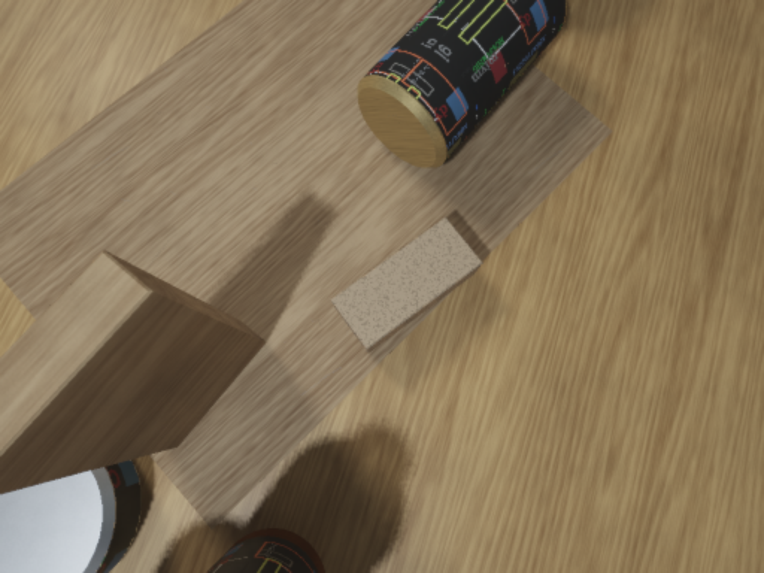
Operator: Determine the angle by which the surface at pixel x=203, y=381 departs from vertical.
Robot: 0°
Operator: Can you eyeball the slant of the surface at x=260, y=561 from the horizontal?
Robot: 90°
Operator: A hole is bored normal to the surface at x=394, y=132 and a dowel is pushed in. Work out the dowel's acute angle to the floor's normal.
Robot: 90°
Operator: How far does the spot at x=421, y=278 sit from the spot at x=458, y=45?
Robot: 0.123 m
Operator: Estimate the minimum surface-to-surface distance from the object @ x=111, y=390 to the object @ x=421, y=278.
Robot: 0.045 m
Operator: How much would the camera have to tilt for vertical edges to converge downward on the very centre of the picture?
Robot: 13°
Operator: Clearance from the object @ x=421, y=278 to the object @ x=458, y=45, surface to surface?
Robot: 0.033 m
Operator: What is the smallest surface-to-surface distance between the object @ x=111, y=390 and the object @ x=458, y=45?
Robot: 0.139 m
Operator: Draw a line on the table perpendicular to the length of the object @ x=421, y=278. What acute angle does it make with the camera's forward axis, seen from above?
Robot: 37°
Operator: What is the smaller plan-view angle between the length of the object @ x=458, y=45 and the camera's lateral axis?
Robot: 50°
